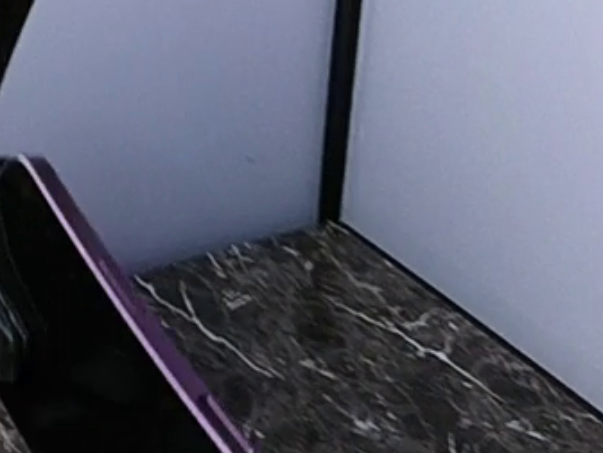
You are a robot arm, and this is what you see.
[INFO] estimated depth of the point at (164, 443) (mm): 129
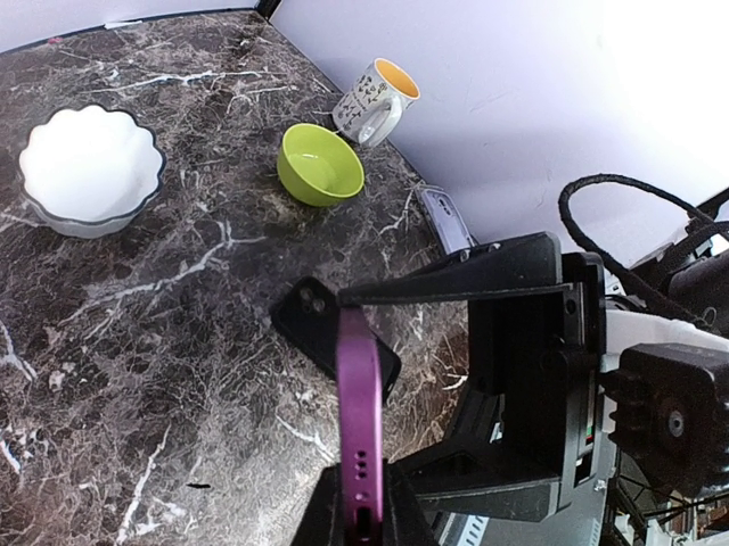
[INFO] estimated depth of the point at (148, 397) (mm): 271
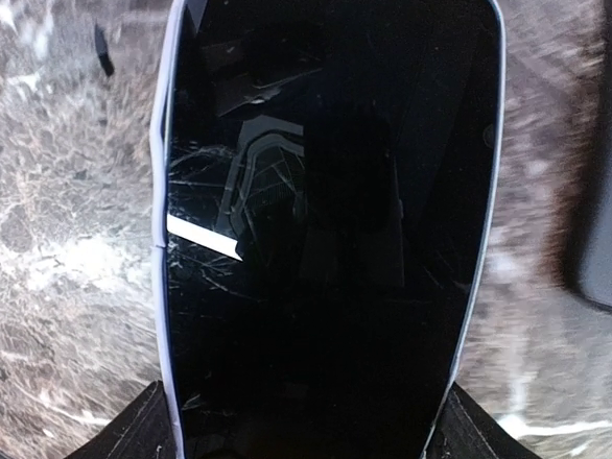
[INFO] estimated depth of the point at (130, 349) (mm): 100
